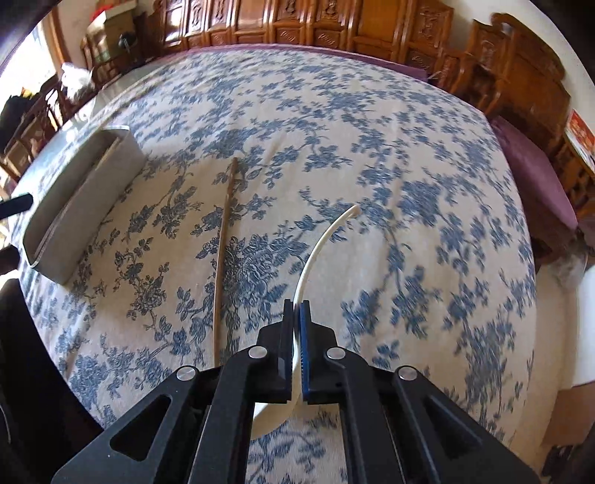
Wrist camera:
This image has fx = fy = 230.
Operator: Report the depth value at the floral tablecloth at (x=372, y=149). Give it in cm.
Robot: Looks like 24.2 cm.
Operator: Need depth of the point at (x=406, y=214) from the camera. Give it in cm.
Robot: Maybe 20.0 cm.
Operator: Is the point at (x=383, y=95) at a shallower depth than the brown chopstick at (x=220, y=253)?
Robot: Nope.
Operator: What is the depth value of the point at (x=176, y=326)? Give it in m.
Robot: 0.154 m or so.
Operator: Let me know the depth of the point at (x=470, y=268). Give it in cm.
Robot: About 17.5 cm.
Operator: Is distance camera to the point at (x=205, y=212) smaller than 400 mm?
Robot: Yep.
